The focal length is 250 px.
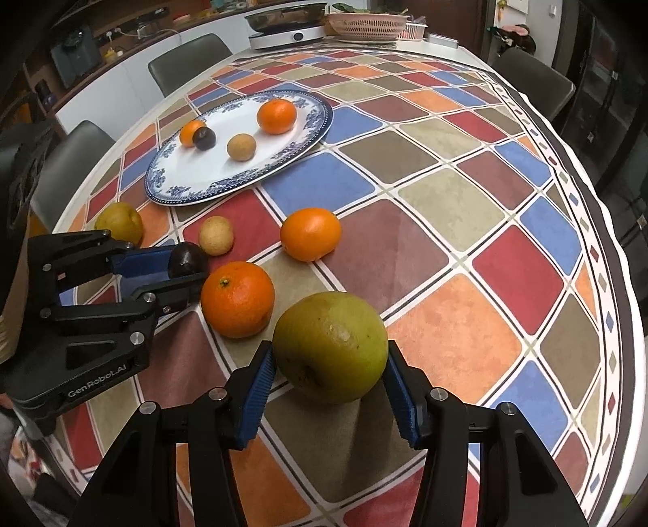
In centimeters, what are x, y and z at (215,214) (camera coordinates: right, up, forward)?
(-8.8, 5.1, 17.8)

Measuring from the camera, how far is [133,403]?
4.53 inches

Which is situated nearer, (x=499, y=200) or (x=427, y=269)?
(x=427, y=269)

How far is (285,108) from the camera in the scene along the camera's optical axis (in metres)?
0.193

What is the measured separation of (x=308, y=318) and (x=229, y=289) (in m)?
0.046

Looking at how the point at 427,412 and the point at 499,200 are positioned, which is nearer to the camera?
the point at 427,412

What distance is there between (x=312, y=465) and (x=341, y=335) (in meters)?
0.076

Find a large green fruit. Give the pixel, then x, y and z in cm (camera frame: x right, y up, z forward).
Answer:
(330, 357), at (0.1, -2.7, 8.4)

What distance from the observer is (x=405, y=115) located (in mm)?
226

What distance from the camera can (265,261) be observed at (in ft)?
0.501

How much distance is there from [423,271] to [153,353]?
18.1cm

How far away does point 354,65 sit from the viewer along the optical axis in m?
0.330

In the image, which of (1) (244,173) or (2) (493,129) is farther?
(2) (493,129)

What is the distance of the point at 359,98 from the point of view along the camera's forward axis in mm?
252

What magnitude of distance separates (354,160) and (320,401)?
179mm

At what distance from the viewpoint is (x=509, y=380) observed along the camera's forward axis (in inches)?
4.19

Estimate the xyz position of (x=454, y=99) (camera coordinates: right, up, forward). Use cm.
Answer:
(18.2, 25.8, 25.4)

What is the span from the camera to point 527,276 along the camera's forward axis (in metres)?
0.133
